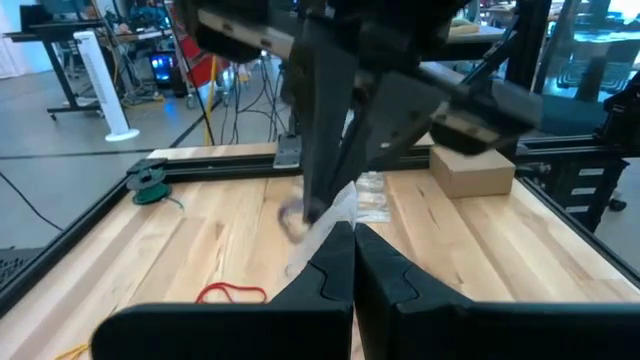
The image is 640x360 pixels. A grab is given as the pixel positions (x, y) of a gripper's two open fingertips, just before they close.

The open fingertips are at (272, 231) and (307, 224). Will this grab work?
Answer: Yes

